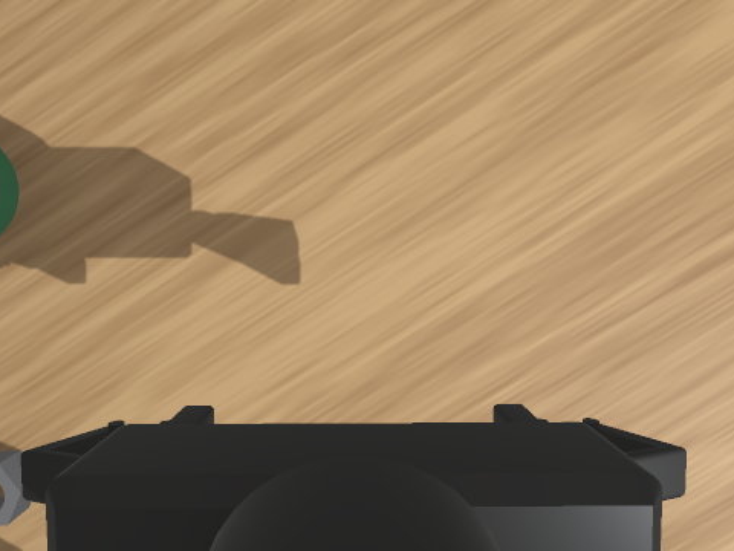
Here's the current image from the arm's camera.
Q: What's the camera's distance to the surface at (320, 250) in inches?
A: 10.3
Q: Tell me how far into the scene the surface at (370, 420) sits, measured from the camera. [inches]
A: 10.5
Q: Camera distance of the surface at (123, 328) in inches?
A: 10.3
